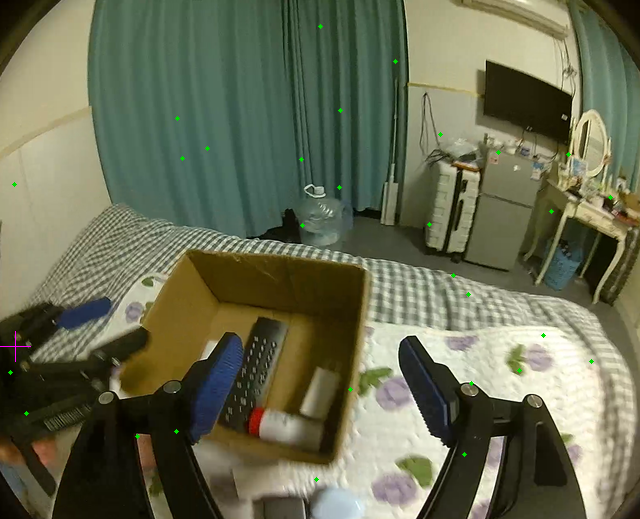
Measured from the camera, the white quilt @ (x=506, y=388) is two hundred two millimetres away.
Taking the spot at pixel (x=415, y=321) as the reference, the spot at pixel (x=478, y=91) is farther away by nine hundred millimetres.
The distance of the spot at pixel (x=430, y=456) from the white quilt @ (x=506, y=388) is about one hundred seventeen millimetres.
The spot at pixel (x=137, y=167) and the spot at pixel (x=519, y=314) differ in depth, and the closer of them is the spot at pixel (x=519, y=314).
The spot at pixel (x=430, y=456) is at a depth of one hundred eighty-two millimetres.
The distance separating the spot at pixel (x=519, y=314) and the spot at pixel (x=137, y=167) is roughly one thousand three hundred sixty-four millimetres.
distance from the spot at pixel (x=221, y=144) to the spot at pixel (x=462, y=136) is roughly one thousand six hundred twenty-two millimetres
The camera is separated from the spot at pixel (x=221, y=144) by one thousand two hundred seventy-five millimetres.
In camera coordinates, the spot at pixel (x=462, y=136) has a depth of one thousand four hundred fifty-five millimetres.
